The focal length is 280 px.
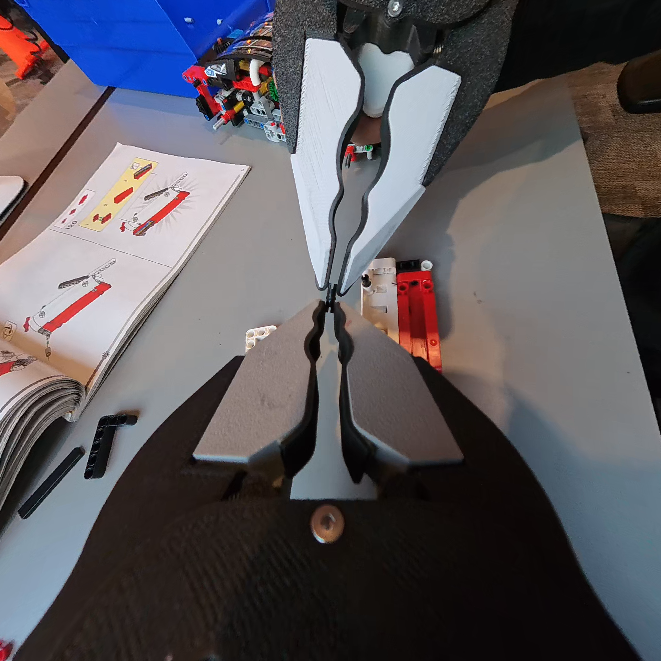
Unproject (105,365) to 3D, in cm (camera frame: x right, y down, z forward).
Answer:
(-17.1, 2.6, 21.2)

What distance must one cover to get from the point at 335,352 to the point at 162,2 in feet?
2.285

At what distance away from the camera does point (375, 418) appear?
0.242ft

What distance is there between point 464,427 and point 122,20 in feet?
1.660

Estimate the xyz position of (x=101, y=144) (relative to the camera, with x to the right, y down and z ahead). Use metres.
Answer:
(-0.300, -0.244, 0.362)

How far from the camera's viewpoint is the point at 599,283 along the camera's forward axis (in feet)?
0.579

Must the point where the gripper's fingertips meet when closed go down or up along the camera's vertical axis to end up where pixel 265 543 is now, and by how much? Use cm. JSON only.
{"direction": "down", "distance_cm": 5.1}

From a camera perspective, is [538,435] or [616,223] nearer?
[538,435]

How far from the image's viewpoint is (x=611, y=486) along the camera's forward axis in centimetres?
13.6

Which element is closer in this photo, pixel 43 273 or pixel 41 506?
pixel 41 506

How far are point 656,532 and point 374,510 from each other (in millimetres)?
170

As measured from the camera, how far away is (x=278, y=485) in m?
0.077

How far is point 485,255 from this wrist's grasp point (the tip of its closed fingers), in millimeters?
127

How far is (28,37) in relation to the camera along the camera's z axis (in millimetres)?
1877

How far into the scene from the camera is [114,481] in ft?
0.597

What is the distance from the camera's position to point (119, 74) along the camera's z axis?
39.0 cm

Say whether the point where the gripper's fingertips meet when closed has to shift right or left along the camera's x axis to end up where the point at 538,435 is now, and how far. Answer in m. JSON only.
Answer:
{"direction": "right", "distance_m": 0.113}

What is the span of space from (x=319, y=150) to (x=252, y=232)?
0.471ft

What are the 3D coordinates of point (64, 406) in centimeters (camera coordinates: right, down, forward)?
(-18.6, 5.3, 19.5)

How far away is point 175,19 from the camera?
47.3 cm

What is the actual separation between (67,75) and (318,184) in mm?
675

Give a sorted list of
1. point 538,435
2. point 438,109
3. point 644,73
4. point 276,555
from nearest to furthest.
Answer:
point 276,555 < point 438,109 < point 538,435 < point 644,73

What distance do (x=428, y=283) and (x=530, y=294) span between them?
0.066 metres

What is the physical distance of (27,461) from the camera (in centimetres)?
19.9

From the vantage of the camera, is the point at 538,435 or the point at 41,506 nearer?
the point at 538,435

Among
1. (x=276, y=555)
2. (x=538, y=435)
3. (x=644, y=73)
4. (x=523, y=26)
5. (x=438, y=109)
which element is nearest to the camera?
(x=276, y=555)

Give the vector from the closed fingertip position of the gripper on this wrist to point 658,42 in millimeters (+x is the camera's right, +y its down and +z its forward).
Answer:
(222, -180, 35)
